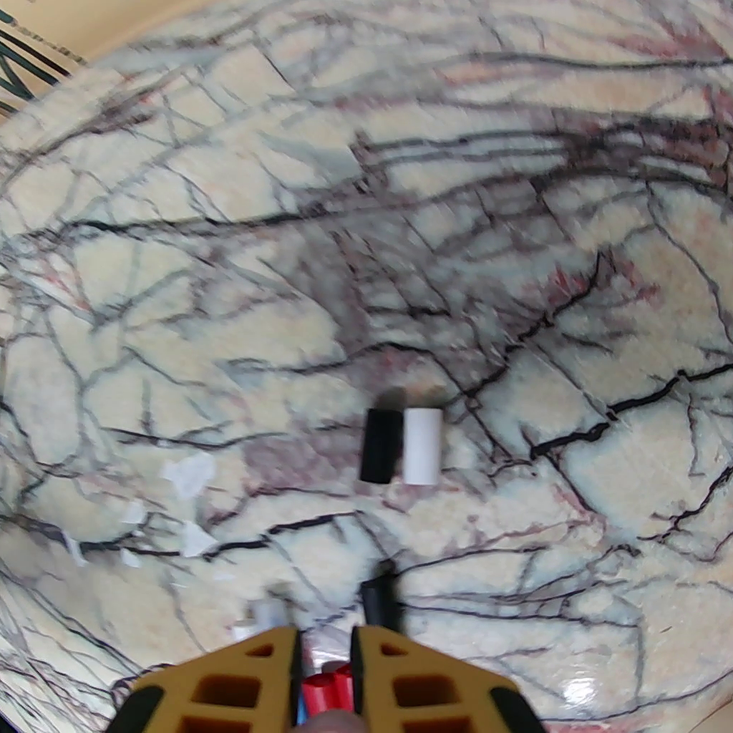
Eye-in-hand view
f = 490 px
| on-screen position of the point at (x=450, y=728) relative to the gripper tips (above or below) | below |
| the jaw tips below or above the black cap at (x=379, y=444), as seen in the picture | below |
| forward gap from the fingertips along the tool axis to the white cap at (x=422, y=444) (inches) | 3.9 |
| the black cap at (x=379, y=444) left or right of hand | right |
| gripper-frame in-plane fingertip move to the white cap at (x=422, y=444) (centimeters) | right by 3.5, down by 2.8 |
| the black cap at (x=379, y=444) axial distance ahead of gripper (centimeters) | 10.4 |
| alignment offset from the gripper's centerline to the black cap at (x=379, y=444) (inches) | right by 0.7, down by 1.3 |
